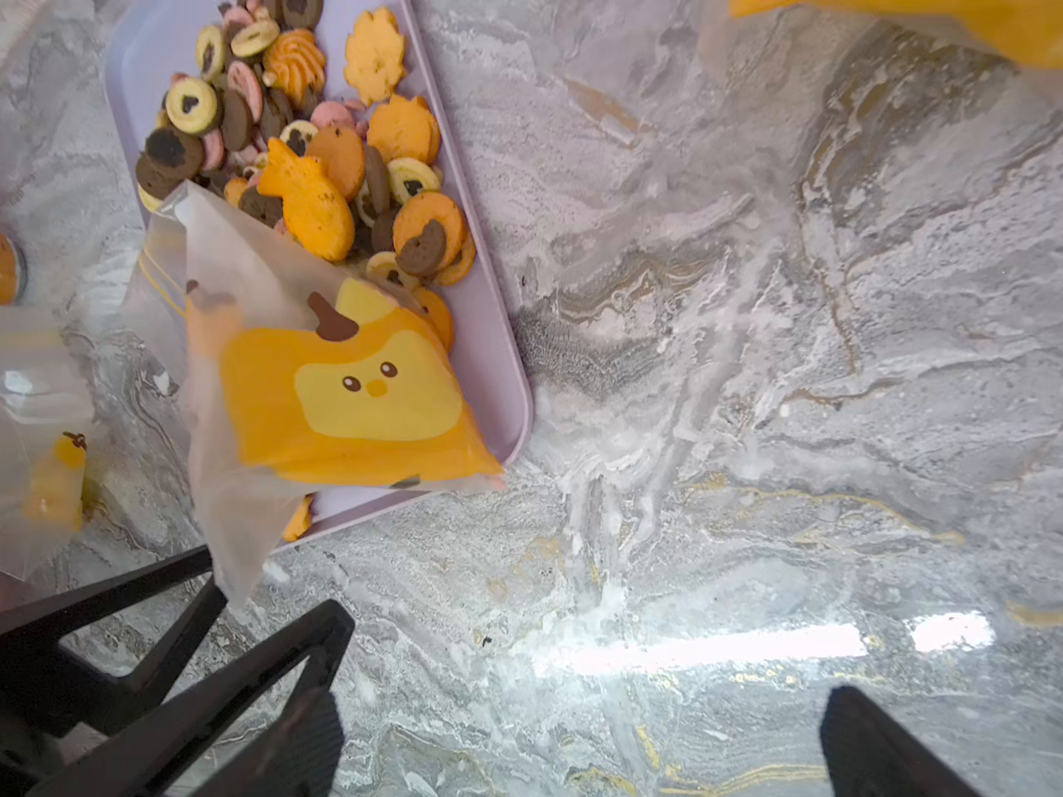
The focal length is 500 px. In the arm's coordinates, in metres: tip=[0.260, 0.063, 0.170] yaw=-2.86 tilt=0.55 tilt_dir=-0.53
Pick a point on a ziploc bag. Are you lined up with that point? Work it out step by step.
Ziploc bag: pixel (342, 390)
Going straight down, the gripper lands at: (705, 521)
Offset right in the image ~ -0.131 m
Offset up in the image ~ 0.059 m
Image right, in the arm's axes = (cos(yaw), sin(yaw)) = (cos(-2.86), sin(-2.86)) = (-0.961, -0.278)
Image up, in the arm's axes = (-sin(yaw), cos(yaw)) = (0.278, -0.961)
Move = offset right * image right + offset up * image up = -0.131 * (-0.961, -0.278) + 0.059 * (0.278, -0.961) = (0.142, -0.020) m
Target = tip + move = (0.260, 0.063) + (0.142, -0.020) = (0.402, 0.043) m
Length of the move = sqrt(0.142**2 + (-0.020)**2) = 0.143 m
Lined up (within 0.02 m)? 0.143 >= 0.02, so no
